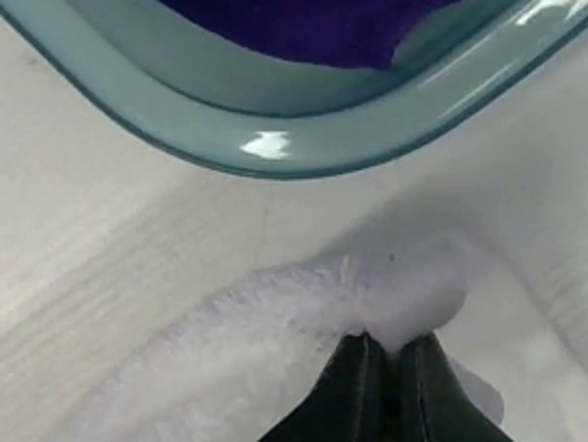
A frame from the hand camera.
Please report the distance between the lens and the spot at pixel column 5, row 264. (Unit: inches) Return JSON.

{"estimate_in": 12.4}

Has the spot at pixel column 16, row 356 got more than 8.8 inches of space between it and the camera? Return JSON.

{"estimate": true}

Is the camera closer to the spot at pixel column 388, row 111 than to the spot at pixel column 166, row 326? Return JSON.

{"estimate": true}

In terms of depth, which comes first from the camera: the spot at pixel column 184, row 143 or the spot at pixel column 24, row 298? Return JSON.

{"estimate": "spot at pixel column 184, row 143"}

